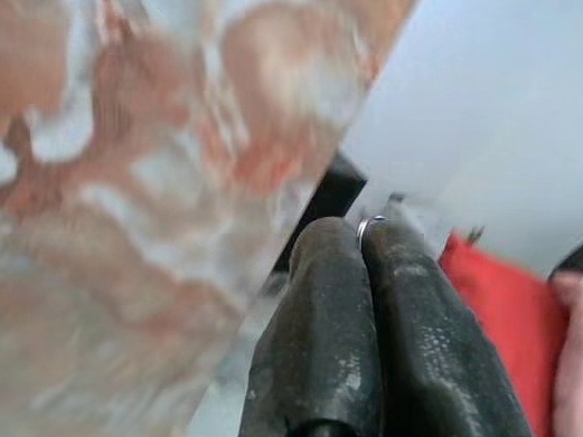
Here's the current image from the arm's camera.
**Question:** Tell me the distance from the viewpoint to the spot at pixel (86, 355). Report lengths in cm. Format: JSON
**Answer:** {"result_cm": 26.6}

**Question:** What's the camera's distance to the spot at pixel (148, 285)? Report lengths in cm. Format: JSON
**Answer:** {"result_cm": 25.5}

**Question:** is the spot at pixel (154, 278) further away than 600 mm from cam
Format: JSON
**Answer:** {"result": false}

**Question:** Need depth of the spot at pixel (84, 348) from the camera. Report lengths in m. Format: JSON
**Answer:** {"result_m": 0.261}

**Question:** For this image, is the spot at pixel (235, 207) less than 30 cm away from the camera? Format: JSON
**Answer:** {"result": true}

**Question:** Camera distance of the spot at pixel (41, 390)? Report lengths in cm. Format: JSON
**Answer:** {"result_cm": 26.5}

